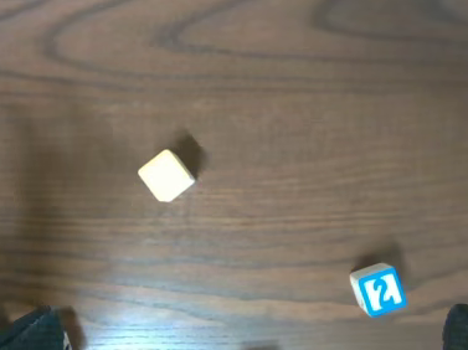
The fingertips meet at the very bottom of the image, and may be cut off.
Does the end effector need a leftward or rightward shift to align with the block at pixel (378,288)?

Right.

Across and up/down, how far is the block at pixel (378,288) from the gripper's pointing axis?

9.5 cm right, 12.0 cm down.

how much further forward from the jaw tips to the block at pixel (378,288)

17.0 cm.

